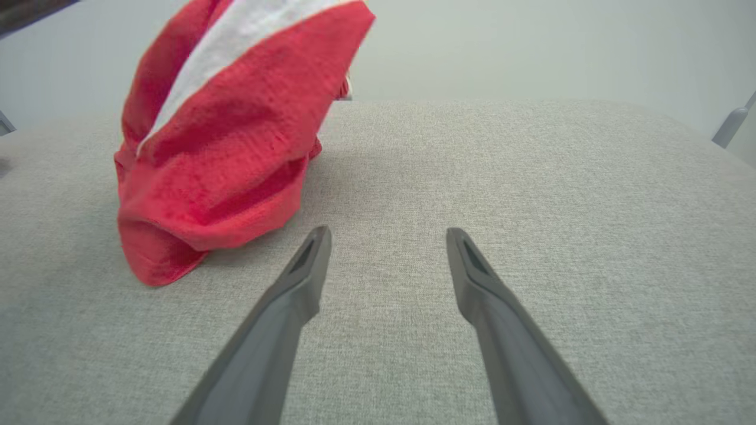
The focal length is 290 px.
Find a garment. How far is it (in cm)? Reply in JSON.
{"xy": [236, 136], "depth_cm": 15.8}
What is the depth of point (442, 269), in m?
0.182
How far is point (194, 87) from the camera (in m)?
0.148
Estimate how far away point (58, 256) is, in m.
0.208
